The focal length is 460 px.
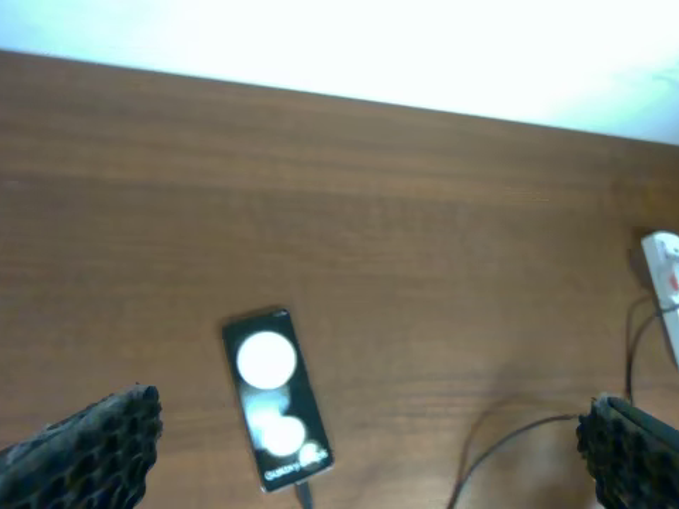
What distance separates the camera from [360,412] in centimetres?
47.9

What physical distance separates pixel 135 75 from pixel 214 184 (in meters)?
0.168

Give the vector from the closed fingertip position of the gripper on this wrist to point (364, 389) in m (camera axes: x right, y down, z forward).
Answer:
(0.019, 0.110, 0.394)

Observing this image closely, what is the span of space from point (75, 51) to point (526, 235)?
599 mm

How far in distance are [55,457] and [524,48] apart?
2.078 feet

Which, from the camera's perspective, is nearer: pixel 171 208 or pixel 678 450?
pixel 678 450

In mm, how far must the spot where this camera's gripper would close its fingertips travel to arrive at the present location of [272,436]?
386

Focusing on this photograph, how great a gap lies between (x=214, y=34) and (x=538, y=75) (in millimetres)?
419

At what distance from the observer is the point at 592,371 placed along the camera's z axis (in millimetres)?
563

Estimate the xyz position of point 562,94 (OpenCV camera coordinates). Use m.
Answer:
(0.326, -0.235, 0.642)

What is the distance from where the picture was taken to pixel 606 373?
56.8 centimetres

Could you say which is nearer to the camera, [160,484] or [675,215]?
[160,484]

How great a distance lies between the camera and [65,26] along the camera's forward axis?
51.2 cm

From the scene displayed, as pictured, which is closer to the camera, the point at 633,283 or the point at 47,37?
the point at 47,37

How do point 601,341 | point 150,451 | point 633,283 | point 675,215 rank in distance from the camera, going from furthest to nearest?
point 675,215
point 633,283
point 601,341
point 150,451

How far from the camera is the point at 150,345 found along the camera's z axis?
457 mm

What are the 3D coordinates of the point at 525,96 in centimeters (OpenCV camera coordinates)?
(27.1, -23.0, 64.5)

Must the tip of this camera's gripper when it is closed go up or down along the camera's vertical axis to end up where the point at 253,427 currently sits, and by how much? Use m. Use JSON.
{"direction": "down", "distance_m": 0.132}

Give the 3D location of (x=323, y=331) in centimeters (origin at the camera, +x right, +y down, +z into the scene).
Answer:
(-1.6, 8.3, 50.2)

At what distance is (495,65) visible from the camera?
58.6 centimetres

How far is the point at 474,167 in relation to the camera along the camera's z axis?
0.641 metres

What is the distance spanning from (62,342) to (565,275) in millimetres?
592

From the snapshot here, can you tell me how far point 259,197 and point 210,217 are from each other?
0.060 m

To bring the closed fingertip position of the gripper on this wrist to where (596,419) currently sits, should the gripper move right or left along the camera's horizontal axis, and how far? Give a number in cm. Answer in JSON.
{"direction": "right", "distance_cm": 4.8}

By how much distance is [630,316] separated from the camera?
0.611 m

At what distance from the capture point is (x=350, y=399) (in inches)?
18.95

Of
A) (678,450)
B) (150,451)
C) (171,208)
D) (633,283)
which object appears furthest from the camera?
(633,283)
